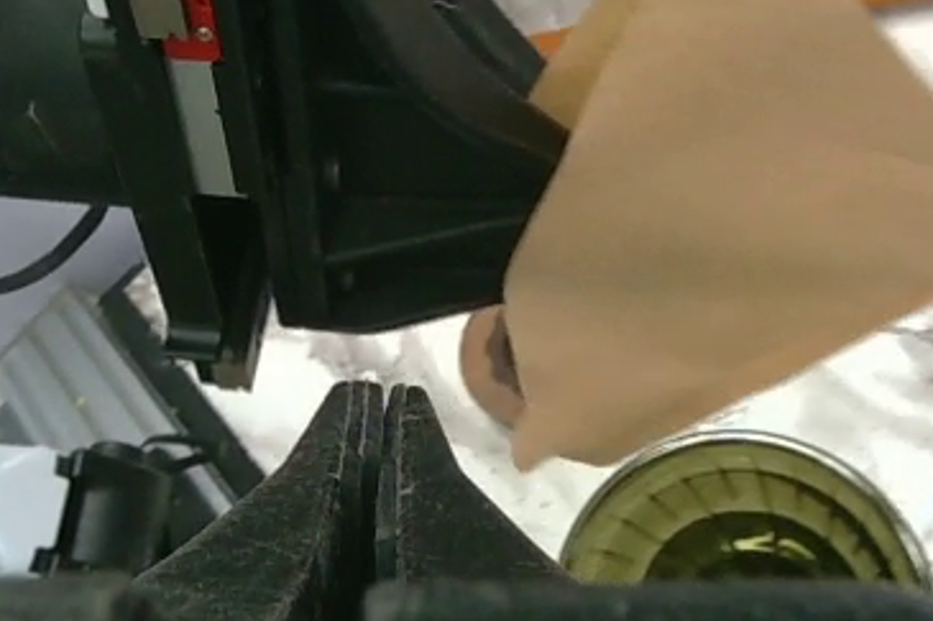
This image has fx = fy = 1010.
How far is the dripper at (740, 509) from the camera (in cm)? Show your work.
True size ≈ 8.9 cm
Opposite edges: (585, 506), (899, 513)
Size in pixels = √((899 - 585)² + (513 - 506)²) = 314 px
Depth = focal length · true size / size in pixels = 1010 · 8.9 / 314 = 28.6 cm
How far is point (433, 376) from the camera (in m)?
0.61
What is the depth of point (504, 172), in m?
0.18
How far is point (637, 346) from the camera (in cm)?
19.1
